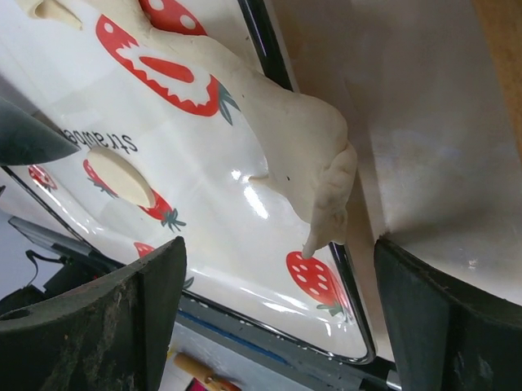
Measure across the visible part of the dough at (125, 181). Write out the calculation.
True size ≈ 5.2 cm
Edges: (90, 149), (153, 206)
Size in the image = √((153 − 90)² + (206 − 149)²) = 85 px
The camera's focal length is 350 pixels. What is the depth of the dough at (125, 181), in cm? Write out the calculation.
Depth = focal length × true size / size in the image = 350 × 5.2 / 85 = 21.4 cm
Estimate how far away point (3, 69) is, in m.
0.206
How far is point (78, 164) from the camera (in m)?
0.258
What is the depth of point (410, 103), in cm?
9.6
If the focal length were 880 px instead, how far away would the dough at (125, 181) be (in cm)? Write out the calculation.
Depth = focal length × true size / size in the image = 880 × 5.2 / 85 = 53.8 cm
